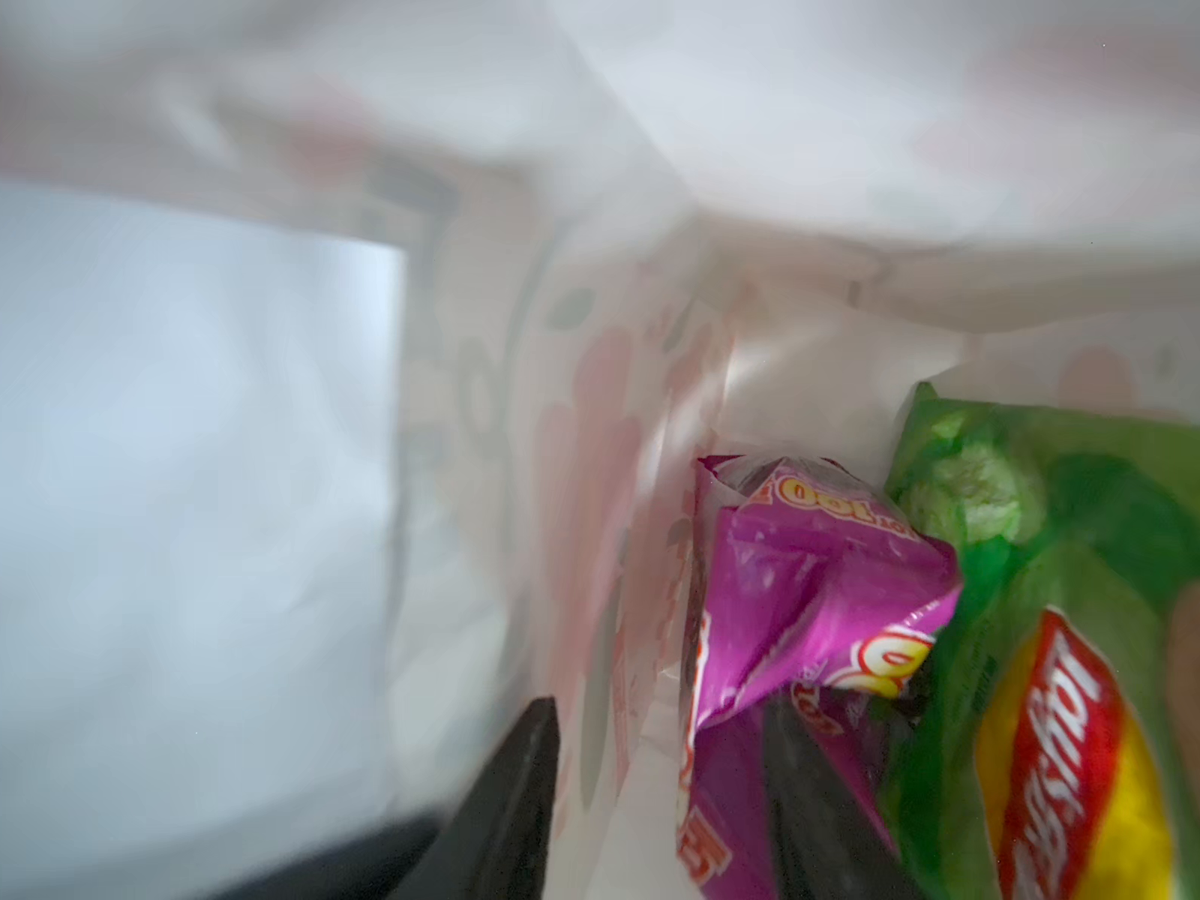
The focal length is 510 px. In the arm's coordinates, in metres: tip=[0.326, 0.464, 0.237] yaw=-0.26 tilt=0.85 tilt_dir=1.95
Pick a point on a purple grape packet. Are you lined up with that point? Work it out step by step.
Purple grape packet: at (802, 567)
Going straight down, the gripper lands at: (734, 679)
Offset right in the picture ≈ 0.016 m
Offset up in the picture ≈ 0.025 m
Picture right, in the arm's axes = (cos(yaw), sin(yaw)) = (cos(-0.26), sin(-0.26)) = (0.966, -0.257)
Picture up, in the arm's axes = (-sin(yaw), cos(yaw)) = (0.257, 0.966)
Move = offset right × picture right + offset up × picture up = 0.016 × (0.966, -0.257) + 0.025 × (0.257, 0.966) = (0.022, 0.020) m
New position = tip + move = (0.326, 0.464) + (0.022, 0.020) = (0.348, 0.484) m
Distance to move = √(0.022² + 0.020²) = 0.030 m
Lined up (within 0.02 m)? 0.030 ≥ 0.02, so no
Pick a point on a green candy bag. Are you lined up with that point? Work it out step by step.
Green candy bag: at (1111, 760)
Going straight down, the gripper lands at: (734, 679)
Offset right in the picture ≈ 0.070 m
Offset up in the picture ≈ -0.005 m
Picture right, in the arm's axes = (cos(yaw), sin(yaw)) = (cos(-0.26), sin(-0.26)) = (0.966, -0.257)
Picture up, in the arm's axes = (-sin(yaw), cos(yaw)) = (0.257, 0.966)
Move = offset right × picture right + offset up × picture up = 0.070 × (0.966, -0.257) + (-0.005) × (0.257, 0.966) = (0.066, -0.023) m
New position = tip + move = (0.326, 0.464) + (0.066, -0.023) = (0.392, 0.441) m
Distance to move = √(0.066² + (-0.023)²) = 0.070 m
Lined up (within 0.02 m)? 0.070 ≥ 0.02, so no
